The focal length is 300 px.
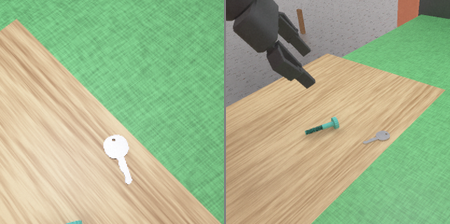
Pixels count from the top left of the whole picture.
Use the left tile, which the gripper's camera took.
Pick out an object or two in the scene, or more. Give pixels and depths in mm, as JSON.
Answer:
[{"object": "key", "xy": [119, 153], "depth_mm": 328}]

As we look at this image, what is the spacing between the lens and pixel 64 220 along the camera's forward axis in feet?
0.983

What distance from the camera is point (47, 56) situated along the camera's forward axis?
374 mm

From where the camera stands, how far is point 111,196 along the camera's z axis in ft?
1.028

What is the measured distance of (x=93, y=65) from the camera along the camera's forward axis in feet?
1.226

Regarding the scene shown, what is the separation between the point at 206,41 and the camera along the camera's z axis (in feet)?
1.298

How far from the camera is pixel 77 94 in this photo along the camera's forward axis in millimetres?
357

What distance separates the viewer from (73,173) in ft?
1.047

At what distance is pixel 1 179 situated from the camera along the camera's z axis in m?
0.310
